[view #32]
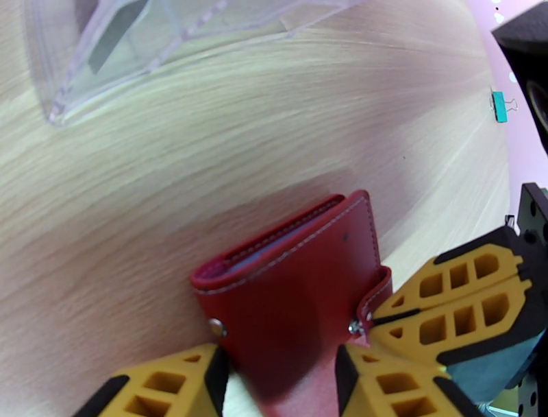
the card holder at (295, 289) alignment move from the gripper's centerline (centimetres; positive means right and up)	(0.4, 2.3)
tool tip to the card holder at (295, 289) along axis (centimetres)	1.0
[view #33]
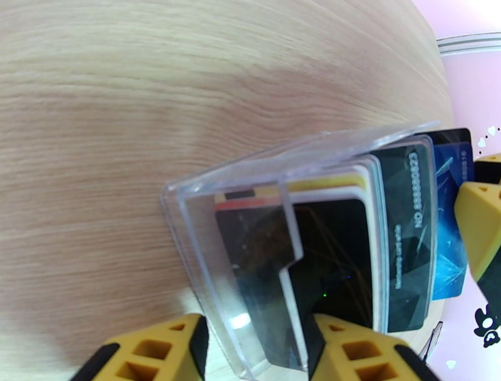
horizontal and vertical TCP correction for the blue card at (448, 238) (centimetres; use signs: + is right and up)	(9.1, 2.2)
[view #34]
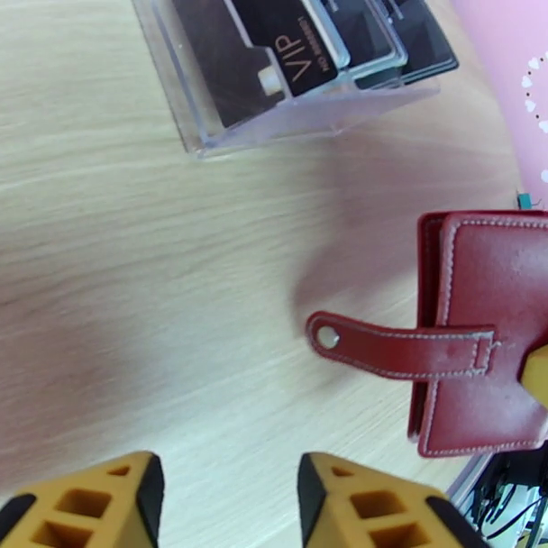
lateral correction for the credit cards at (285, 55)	right
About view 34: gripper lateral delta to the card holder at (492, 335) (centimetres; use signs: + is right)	9.6
